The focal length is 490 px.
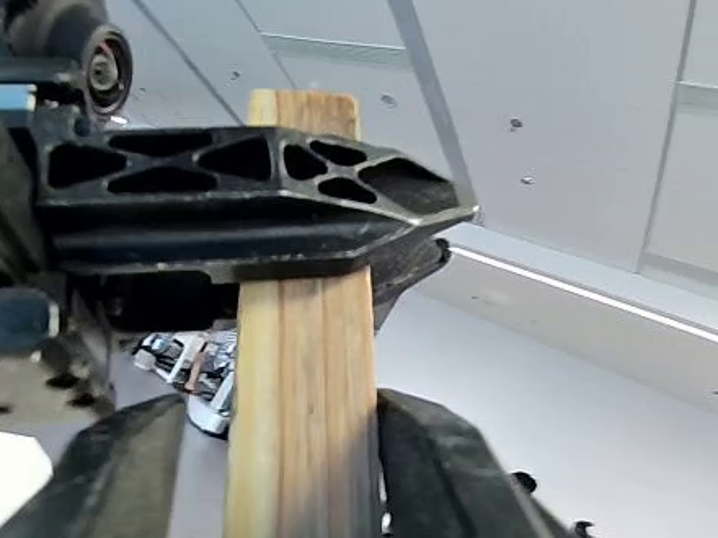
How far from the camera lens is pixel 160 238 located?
3.60 inches

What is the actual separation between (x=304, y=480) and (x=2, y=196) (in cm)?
6.9

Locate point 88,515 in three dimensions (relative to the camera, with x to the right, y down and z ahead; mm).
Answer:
(-33, 30, 55)

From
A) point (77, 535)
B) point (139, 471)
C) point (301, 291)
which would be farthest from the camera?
point (301, 291)

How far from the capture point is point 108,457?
6.6cm

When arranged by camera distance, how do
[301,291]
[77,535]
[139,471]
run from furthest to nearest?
[301,291], [139,471], [77,535]

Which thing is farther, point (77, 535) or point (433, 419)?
point (433, 419)

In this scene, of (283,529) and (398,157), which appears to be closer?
(283,529)

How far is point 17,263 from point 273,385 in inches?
1.96

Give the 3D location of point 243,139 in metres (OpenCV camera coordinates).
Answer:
(-0.023, -0.026, 0.103)

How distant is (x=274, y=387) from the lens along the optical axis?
0.094 meters

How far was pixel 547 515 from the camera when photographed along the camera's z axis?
6.2 cm

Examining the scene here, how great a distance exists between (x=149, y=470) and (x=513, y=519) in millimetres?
57

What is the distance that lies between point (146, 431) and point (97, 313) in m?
0.037

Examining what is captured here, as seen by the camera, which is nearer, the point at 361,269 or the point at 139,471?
the point at 139,471

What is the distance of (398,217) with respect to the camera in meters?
0.108

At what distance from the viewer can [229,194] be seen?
9.4 cm

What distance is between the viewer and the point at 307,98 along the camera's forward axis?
0.444 feet

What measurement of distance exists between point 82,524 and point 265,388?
1.70 inches

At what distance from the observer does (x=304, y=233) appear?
10.0cm

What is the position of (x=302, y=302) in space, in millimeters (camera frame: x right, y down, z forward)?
(-12, 7, 102)

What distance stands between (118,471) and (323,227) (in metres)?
0.059

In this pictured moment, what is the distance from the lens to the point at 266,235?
0.321 ft
